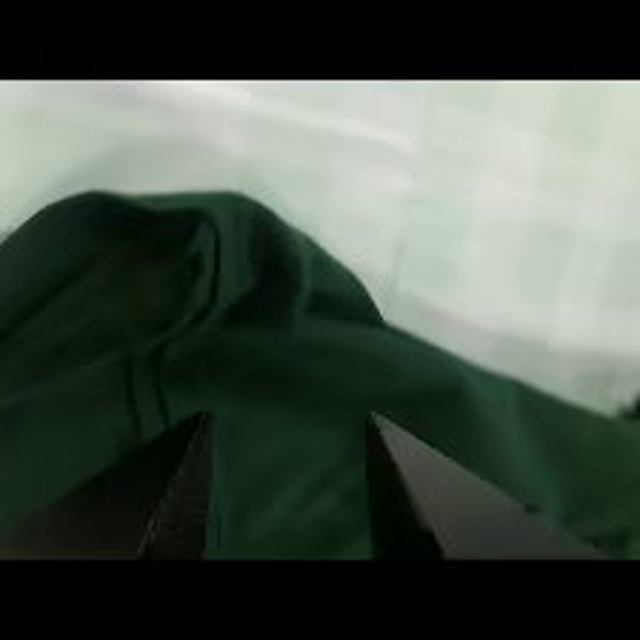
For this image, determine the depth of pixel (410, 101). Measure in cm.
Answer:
27.4
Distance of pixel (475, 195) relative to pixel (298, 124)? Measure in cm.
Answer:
9.8
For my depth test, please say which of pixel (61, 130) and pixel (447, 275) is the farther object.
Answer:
pixel (447, 275)
